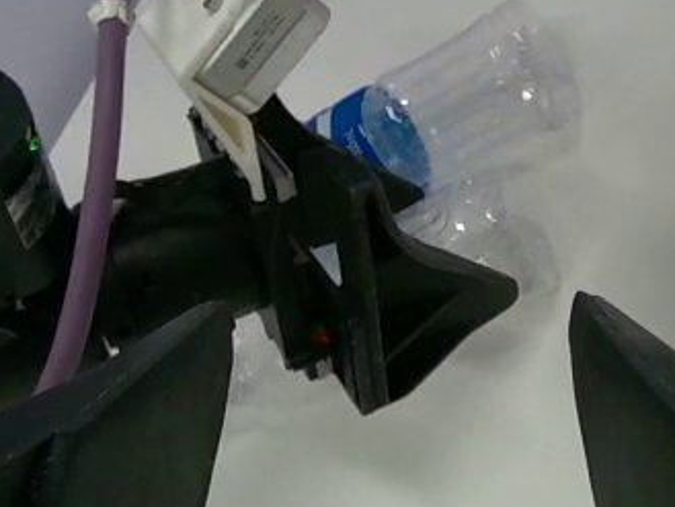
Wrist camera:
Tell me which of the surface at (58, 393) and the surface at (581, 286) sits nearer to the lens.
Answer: the surface at (58, 393)
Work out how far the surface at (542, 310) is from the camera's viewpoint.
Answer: 364 millimeters or so.
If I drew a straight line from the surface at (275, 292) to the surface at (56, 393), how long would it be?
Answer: roughly 180 millimeters
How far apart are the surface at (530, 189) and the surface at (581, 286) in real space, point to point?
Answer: I'd say 63 millimeters.
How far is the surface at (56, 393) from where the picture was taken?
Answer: Looks like 106 millimeters.
